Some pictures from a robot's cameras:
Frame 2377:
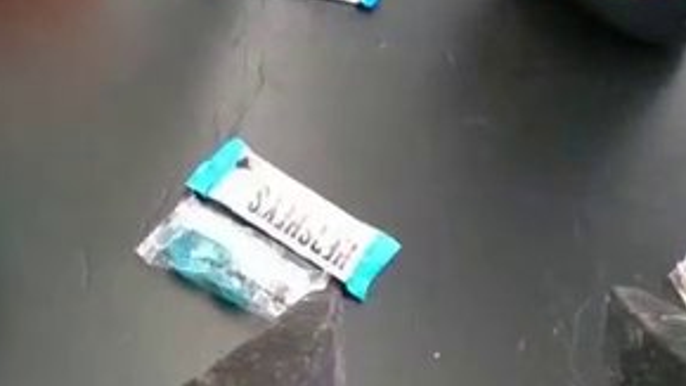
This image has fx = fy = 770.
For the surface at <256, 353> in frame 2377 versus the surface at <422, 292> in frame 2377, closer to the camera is the surface at <256, 353> in frame 2377.
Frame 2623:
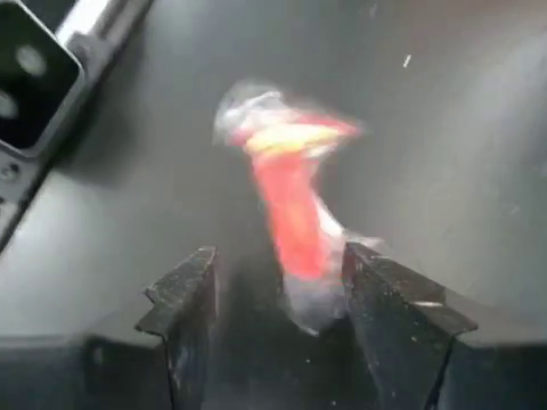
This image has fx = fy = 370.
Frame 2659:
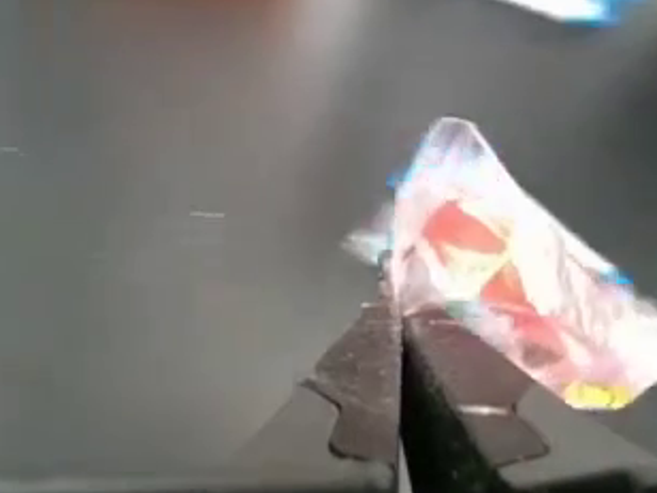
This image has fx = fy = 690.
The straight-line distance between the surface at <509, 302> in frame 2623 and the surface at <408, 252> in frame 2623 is 0.03 m.
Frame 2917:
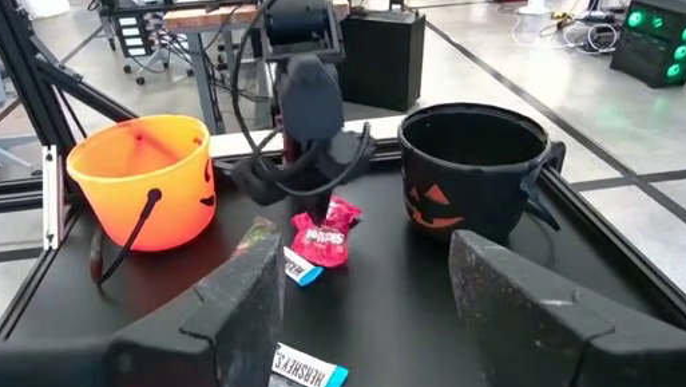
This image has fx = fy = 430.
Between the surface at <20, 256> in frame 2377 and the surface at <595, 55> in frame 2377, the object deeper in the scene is the surface at <595, 55> in frame 2377.
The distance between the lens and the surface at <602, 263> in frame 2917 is 0.54 m.
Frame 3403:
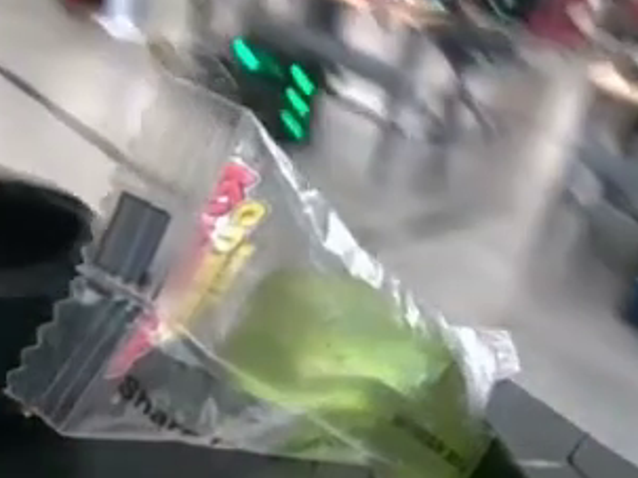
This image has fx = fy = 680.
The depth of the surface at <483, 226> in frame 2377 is 0.38 m.
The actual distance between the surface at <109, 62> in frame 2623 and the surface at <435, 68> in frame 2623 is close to 0.13 m.
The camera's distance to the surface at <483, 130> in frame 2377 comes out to 0.41 m.
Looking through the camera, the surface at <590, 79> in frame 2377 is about 0.45 m away.
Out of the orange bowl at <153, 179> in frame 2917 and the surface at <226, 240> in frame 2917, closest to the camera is the orange bowl at <153, 179> in frame 2917.
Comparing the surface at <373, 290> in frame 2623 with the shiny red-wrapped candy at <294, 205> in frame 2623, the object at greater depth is the shiny red-wrapped candy at <294, 205> in frame 2623.
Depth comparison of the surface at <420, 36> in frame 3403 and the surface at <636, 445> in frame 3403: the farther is the surface at <420, 36> in frame 3403.
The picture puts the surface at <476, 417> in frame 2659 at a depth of 0.07 m.
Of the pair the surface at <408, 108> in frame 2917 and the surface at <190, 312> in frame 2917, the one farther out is the surface at <408, 108> in frame 2917.
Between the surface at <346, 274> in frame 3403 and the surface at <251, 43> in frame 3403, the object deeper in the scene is the surface at <251, 43> in frame 3403.
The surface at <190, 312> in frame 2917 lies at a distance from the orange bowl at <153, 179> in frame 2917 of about 0.46 m.
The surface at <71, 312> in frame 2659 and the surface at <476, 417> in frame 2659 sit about 0.21 m from each other.
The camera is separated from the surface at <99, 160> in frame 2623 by 0.14 m.
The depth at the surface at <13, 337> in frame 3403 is 0.44 m.
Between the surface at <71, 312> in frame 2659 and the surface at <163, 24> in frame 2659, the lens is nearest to the surface at <71, 312> in frame 2659.
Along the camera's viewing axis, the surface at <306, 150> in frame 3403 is 3.66 m out.
